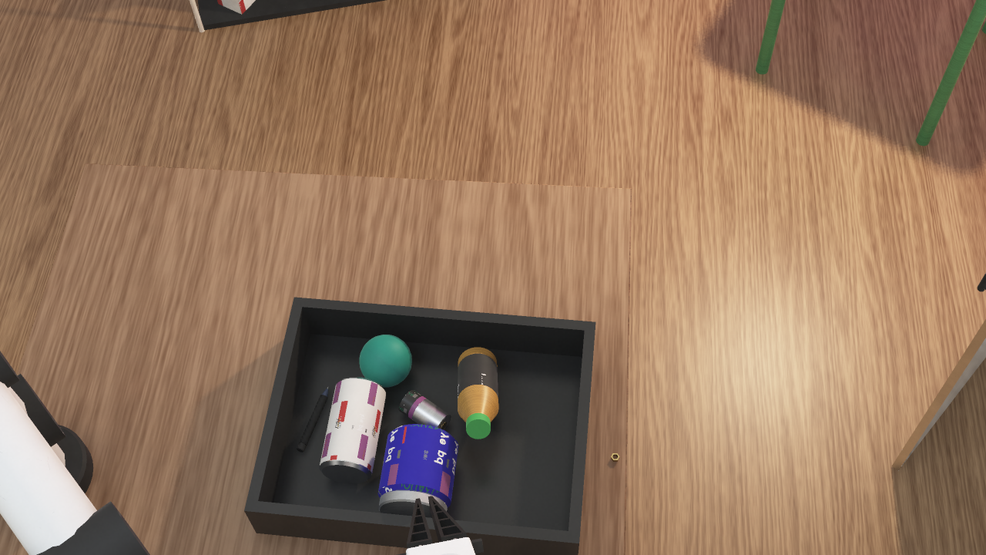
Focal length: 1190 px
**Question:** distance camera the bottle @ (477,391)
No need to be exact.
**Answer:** 5 ft

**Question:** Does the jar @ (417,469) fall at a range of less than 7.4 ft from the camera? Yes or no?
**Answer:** Yes

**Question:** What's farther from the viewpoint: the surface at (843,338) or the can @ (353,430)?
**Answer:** The surface at (843,338)

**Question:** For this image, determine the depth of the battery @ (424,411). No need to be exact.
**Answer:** 5 ft

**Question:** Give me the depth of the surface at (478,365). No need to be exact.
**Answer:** 5 ft

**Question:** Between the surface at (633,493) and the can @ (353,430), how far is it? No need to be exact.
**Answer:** 3 ft

